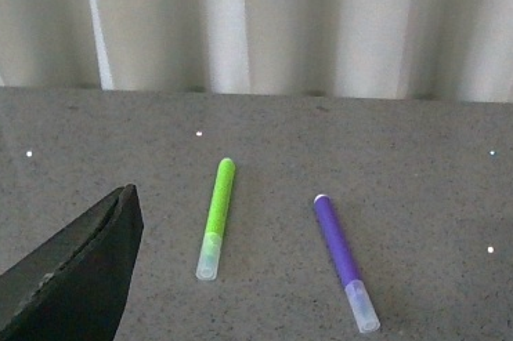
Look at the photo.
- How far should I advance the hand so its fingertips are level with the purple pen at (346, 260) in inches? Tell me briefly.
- 9.2 inches more.
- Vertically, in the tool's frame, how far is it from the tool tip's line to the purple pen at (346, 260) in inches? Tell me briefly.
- Should be 10.3 inches down.
